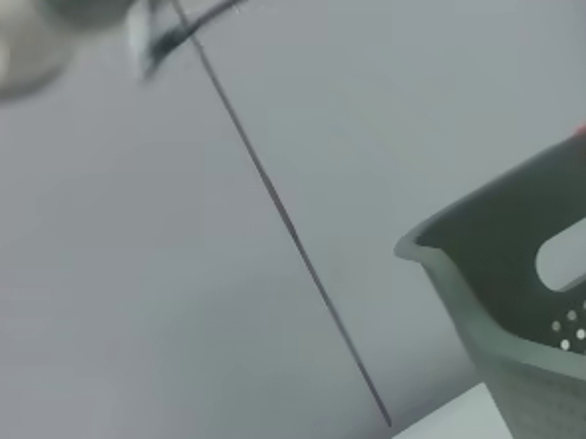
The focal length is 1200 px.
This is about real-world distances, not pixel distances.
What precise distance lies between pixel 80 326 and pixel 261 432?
0.154 meters

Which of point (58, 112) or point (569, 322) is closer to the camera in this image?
point (569, 322)

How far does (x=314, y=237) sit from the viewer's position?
35.14 inches

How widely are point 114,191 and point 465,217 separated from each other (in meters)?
0.353

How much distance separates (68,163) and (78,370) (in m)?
0.146

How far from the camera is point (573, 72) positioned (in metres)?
0.939

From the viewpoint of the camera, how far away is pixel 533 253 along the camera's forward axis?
58.0 cm

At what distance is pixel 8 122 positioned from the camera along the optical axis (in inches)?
32.84

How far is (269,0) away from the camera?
2.878ft

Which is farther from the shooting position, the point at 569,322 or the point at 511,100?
the point at 511,100

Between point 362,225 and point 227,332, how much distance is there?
0.129 meters

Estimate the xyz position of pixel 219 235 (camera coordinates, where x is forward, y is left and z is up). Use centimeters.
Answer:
(87.4, 5.3, -1.2)

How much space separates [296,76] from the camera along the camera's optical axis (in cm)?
88.5

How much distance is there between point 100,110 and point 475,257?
36.9cm

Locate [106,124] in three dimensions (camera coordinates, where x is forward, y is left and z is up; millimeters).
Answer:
(851, 130, 66)

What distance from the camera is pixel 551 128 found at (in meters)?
0.937

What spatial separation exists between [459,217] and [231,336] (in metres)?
0.346

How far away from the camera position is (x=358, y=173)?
2.951 feet

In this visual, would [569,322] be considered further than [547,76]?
No

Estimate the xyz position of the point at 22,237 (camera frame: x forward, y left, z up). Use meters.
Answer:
(0.840, 0.186, -0.013)

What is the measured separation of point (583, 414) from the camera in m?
0.428
